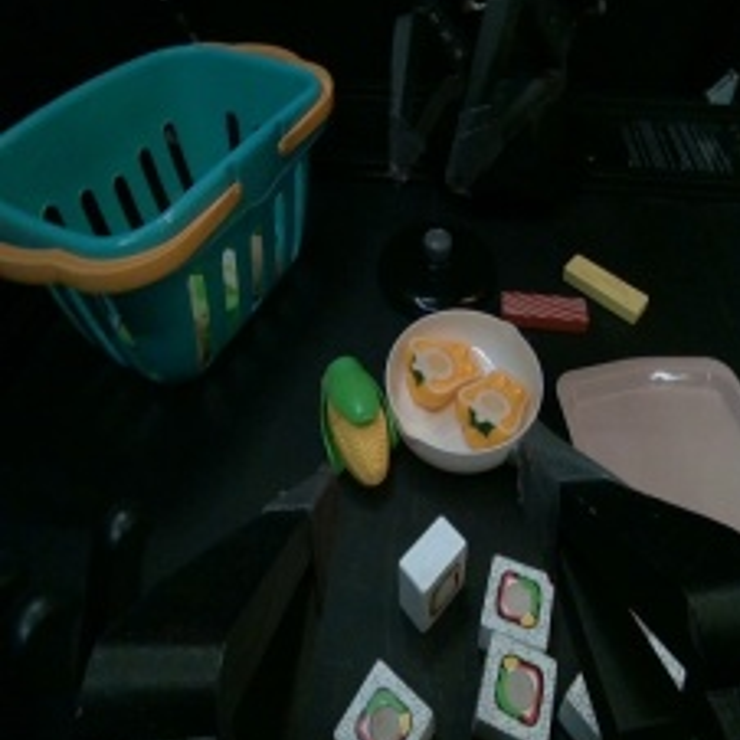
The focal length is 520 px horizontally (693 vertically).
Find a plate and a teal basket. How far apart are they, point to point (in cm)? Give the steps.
Plate: at (466, 381), depth ≈ 42.5 cm
Teal basket: at (165, 188), depth ≈ 55.4 cm
Difference across the image ≈ 35.4 cm
Depth difference = 55.4 − 42.5 = 12.9 cm
Total distance = √(difference across the image² + depth difference²) = √(35.4² + 12.9²) = 37.7 cm
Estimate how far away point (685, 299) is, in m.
0.502
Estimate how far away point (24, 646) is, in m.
0.127
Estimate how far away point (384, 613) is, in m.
0.334
